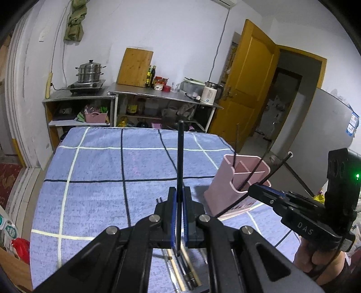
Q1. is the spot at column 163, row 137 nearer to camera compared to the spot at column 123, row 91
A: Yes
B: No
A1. A: Yes

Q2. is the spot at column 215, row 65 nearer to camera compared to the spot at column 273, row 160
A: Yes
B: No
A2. A: Yes

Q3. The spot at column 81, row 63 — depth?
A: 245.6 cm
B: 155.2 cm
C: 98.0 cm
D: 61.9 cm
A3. C: 98.0 cm

